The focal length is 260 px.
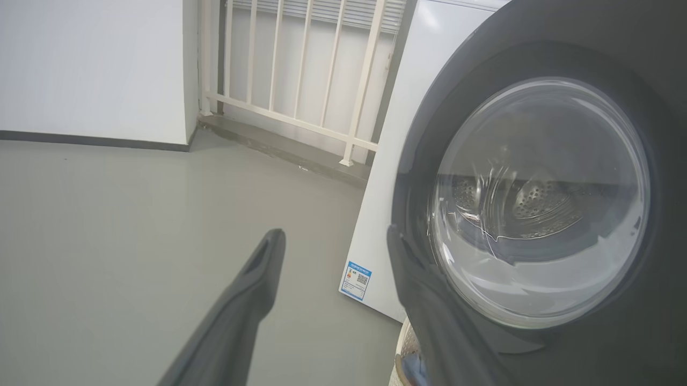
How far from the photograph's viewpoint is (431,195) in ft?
1.77

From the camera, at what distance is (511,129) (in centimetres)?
47.6

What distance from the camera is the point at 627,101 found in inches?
14.36

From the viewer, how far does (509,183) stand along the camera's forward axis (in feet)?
1.72

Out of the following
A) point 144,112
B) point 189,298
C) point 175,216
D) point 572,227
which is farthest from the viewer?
point 144,112

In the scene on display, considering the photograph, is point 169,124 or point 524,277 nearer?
point 524,277

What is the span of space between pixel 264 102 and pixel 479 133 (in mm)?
1509

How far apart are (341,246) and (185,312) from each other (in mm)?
531

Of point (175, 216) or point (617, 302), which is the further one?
point (175, 216)

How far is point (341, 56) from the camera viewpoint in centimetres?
139.9

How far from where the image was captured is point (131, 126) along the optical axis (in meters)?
1.34

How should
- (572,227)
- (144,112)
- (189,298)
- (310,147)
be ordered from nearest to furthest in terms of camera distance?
(572,227)
(189,298)
(144,112)
(310,147)

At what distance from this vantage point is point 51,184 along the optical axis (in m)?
0.96

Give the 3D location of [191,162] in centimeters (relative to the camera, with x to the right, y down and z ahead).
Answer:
(-80.6, -23.9, 139.5)

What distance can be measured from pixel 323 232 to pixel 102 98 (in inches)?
51.21

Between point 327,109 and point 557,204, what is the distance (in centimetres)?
128.7

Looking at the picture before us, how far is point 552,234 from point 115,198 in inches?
53.44

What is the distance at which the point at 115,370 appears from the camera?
48.2cm

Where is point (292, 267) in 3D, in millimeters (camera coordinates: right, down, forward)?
(-162, 191, 839)

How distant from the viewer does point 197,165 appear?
1.37 m

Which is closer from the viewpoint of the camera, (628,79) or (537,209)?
(628,79)

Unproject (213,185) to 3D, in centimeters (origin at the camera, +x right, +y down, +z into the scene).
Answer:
(-60.1, -10.2, 121.7)

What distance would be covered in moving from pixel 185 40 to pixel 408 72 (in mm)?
1335
